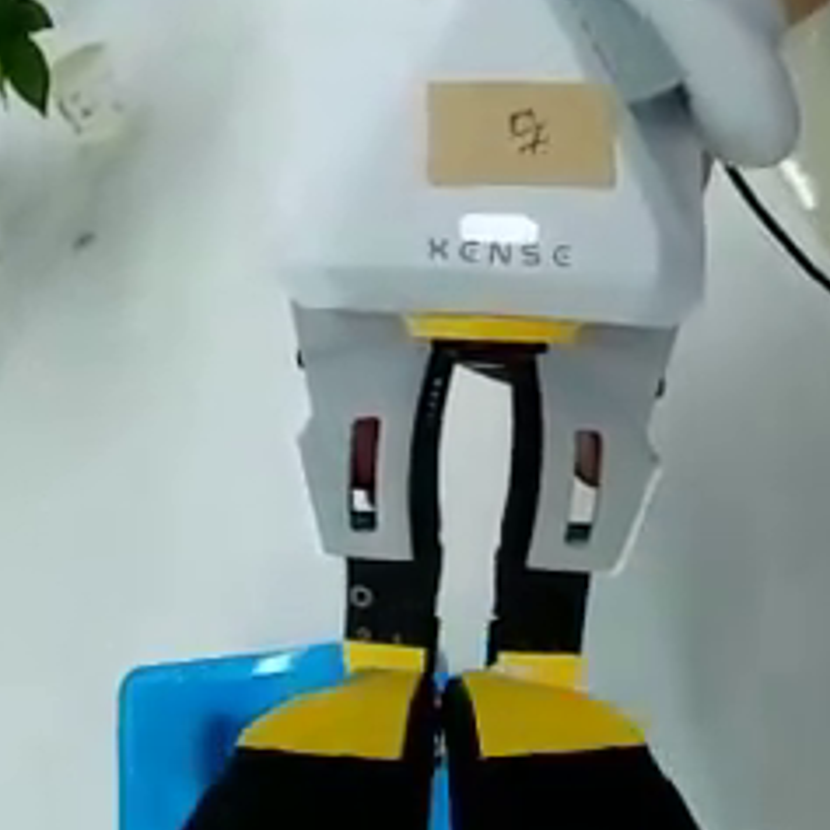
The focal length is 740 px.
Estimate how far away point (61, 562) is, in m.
0.339
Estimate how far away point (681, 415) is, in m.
0.328
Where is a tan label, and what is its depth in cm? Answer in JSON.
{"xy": [495, 127], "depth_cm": 9.5}
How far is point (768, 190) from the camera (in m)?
0.412
